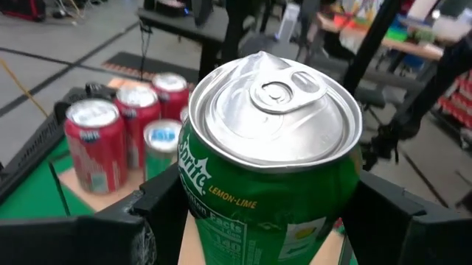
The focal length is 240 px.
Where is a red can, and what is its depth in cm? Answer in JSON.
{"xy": [94, 126], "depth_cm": 27.2}
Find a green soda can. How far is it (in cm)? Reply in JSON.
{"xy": [271, 160], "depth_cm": 6.5}
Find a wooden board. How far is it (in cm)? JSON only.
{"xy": [99, 202], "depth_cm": 32.6}
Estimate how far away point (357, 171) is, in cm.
7.7
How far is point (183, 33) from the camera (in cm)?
108.4
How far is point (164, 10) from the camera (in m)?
1.121
